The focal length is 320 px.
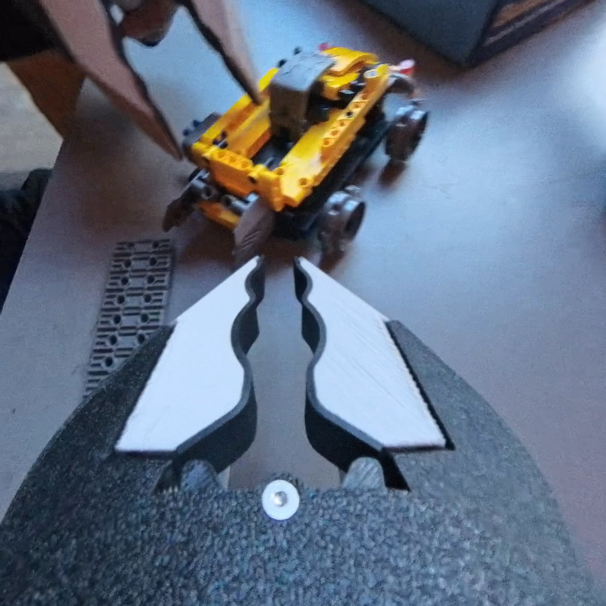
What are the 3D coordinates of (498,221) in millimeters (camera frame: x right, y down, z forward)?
(120, -51, 206)

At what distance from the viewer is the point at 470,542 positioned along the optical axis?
0.05 metres

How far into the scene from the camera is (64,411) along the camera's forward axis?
0.17m

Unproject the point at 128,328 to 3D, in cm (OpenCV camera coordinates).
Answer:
(-10.0, 1.4, 17.7)

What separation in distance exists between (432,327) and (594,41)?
0.941ft

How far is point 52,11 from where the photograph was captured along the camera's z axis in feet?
0.46

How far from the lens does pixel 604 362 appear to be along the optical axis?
0.570 feet

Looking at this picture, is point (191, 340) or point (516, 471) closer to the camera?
point (516, 471)

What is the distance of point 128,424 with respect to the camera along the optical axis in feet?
0.21

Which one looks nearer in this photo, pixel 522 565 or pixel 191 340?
pixel 522 565

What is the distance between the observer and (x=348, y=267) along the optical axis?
19.6 cm

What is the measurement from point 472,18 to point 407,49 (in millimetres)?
52

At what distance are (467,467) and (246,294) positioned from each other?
7.5 cm

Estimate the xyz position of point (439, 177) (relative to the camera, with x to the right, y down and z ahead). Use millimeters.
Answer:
(91, -85, 220)

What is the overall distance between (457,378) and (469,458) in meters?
0.02

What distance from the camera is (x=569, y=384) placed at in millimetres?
170

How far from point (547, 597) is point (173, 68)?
35.9 centimetres

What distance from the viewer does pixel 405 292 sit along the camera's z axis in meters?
0.19

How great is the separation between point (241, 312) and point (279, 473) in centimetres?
9.6

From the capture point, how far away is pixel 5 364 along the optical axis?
17.5cm
